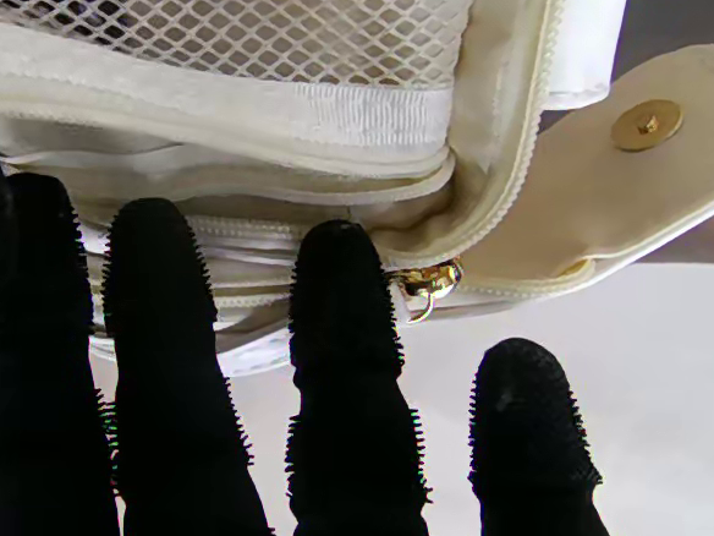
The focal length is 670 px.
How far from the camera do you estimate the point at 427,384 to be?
0.53m

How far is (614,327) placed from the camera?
46.0 centimetres

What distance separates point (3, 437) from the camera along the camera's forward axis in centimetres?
9.8

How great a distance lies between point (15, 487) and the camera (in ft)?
0.31

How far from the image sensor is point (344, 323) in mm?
120

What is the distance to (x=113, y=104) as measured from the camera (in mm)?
93

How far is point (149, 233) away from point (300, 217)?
0.03 m

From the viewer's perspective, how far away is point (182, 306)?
0.11 m

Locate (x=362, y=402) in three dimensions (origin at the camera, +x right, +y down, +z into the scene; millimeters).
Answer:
(0, 23, 118)

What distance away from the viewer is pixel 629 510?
0.46 meters

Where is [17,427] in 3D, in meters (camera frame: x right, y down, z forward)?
(-0.054, 0.025, 0.098)

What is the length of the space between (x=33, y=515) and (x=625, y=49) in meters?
0.44

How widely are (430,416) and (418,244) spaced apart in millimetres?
424

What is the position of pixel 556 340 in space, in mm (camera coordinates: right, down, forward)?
(130, 49, 480)

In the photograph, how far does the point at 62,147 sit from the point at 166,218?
22 mm

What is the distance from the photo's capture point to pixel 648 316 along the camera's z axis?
44.9 centimetres

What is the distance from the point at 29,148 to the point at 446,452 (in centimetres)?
46.5
